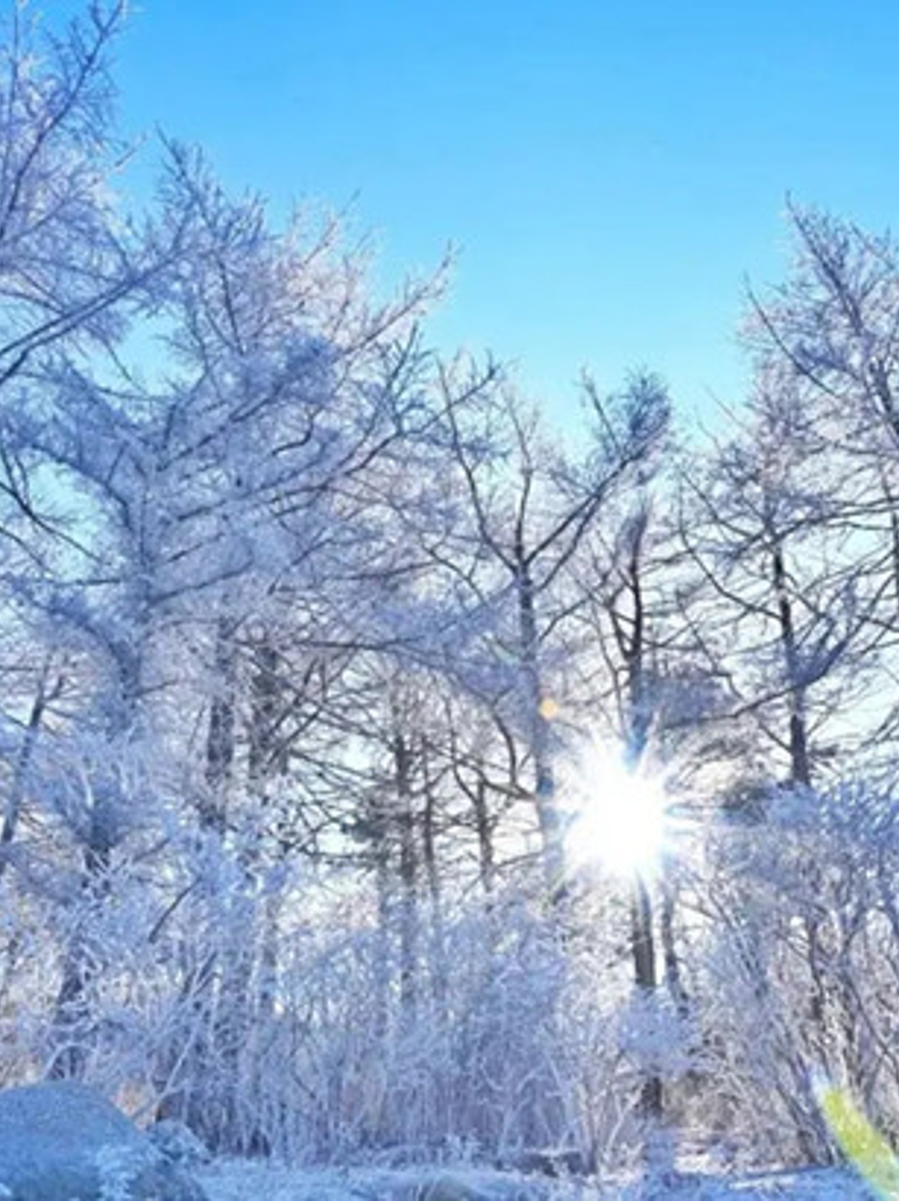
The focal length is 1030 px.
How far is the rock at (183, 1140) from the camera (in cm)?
523.4
